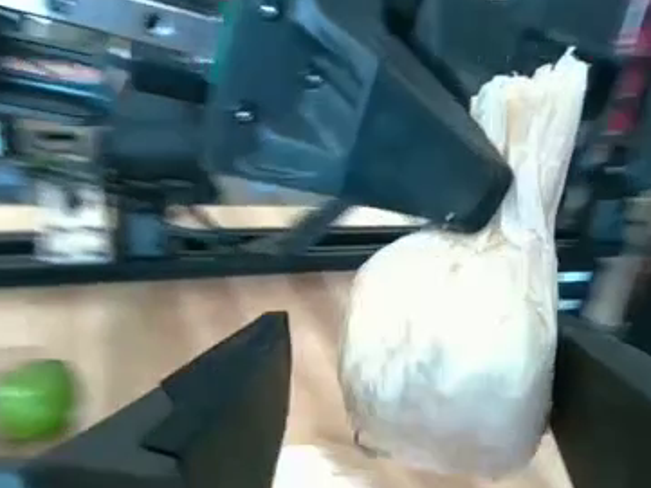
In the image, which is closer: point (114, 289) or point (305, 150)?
point (305, 150)

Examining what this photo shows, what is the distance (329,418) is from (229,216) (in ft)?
1.11

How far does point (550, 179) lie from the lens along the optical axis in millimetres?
101

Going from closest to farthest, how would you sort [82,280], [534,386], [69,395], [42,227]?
[534,386] < [69,395] < [82,280] < [42,227]

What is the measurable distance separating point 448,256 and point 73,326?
0.44m

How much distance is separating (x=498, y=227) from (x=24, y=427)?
1.146 ft

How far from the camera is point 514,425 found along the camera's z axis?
96mm

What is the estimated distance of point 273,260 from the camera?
60.2 centimetres

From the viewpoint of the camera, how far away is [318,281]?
0.60m

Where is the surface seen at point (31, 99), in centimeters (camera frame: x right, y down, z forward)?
(-7.3, -3.6, 15.1)

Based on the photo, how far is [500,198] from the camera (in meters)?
0.10

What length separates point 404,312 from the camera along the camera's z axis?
0.10m

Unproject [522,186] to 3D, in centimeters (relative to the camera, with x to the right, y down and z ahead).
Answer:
(3.4, -1.0, 9.8)

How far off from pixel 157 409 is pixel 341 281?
0.54 meters

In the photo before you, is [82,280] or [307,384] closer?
[307,384]

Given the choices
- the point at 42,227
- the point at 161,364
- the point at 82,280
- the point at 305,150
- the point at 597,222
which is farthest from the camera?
the point at 597,222

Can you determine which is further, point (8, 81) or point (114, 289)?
point (114, 289)

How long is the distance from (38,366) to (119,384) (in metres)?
0.07

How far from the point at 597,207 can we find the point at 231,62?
76.0 centimetres

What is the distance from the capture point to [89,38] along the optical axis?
0.481ft

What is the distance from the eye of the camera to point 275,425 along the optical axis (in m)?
0.09

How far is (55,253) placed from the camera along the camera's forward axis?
540 mm

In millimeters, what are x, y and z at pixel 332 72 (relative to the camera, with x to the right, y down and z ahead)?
(2, -36, 124)
